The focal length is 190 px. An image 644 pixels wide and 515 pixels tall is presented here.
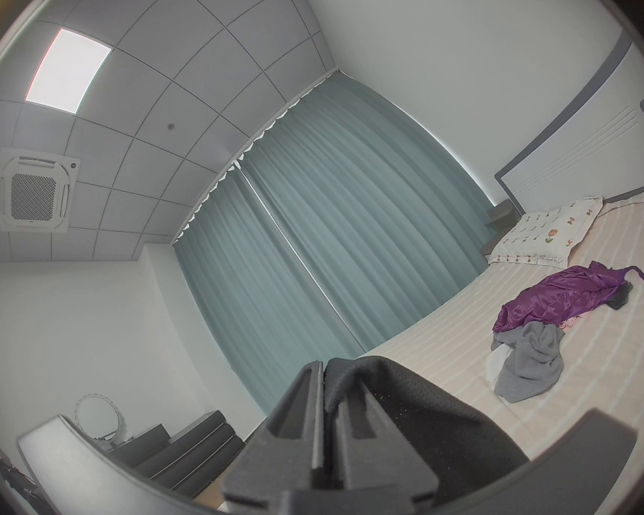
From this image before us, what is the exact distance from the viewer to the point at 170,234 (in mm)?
2396

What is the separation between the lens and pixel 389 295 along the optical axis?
156.2cm

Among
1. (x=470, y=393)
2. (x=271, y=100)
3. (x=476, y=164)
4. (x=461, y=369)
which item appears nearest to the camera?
(x=470, y=393)

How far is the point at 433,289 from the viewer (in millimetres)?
1442

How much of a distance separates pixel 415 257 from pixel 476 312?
31.74 inches

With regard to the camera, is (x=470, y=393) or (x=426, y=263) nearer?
(x=470, y=393)

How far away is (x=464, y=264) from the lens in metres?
1.37

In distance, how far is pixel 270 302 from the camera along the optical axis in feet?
6.35

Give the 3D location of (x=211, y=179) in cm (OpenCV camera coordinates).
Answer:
(-140.1, -101.0, 216.7)

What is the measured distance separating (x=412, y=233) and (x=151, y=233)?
3.14m

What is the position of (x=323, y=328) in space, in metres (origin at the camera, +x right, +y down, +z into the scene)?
(0.018, 0.670, 1.741)

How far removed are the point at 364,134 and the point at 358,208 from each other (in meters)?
0.75

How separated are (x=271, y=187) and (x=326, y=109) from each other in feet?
3.44

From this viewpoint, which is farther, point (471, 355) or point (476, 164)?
point (476, 164)

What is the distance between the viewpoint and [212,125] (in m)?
1.58

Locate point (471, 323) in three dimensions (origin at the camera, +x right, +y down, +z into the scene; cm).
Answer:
(66.4, 28.8, 69.4)

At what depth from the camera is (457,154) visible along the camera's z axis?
1.33m

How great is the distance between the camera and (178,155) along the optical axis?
1.59 m

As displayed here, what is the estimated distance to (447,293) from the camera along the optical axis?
4.608 feet

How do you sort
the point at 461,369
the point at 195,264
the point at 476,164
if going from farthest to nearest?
the point at 195,264 > the point at 476,164 > the point at 461,369

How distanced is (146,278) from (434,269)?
3.39m

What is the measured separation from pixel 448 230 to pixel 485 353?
1210 mm
